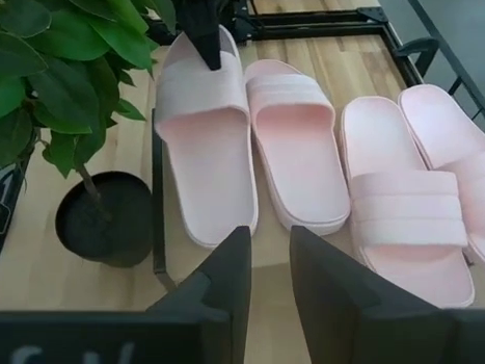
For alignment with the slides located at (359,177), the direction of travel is right.
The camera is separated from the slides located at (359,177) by 33 cm.
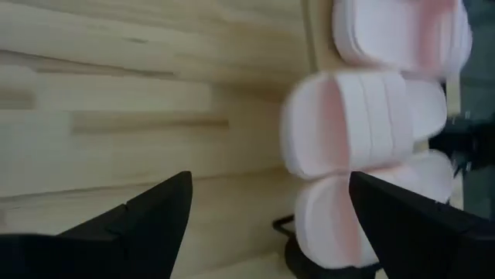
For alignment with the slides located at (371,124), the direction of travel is right.
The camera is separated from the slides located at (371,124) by 23 cm.
